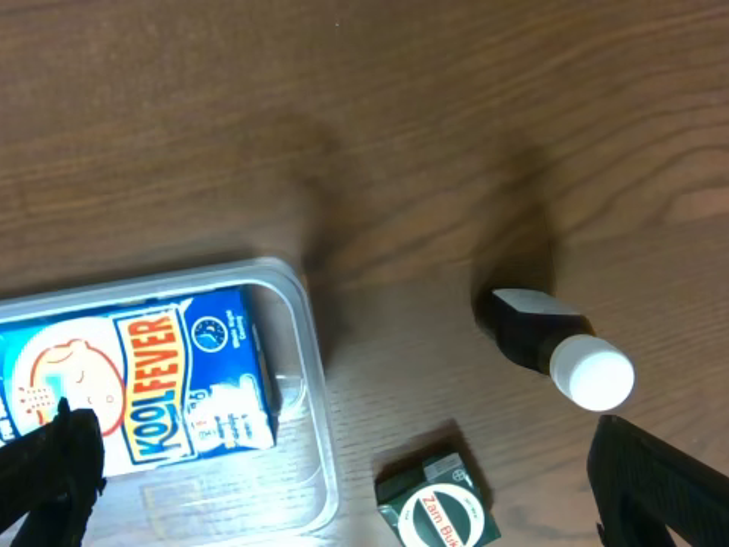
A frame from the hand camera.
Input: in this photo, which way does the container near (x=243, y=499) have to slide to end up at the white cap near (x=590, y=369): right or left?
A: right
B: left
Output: A
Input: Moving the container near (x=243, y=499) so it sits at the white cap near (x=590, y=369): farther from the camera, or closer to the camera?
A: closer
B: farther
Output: A
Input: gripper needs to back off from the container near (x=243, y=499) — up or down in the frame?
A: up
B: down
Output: A
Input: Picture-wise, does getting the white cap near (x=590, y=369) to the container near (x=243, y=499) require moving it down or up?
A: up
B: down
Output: B
